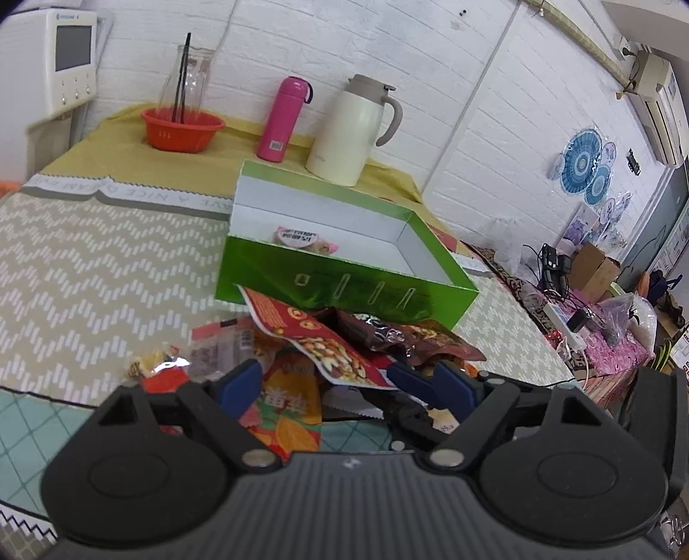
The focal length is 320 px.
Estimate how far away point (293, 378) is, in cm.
21.9
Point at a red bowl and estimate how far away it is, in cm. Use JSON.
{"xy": [163, 135], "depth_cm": 46.9}
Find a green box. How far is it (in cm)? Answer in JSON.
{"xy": [410, 277], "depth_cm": 31.1}
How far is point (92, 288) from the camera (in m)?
0.211
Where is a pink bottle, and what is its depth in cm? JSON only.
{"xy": [293, 92], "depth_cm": 58.7}
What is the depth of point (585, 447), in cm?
5.1
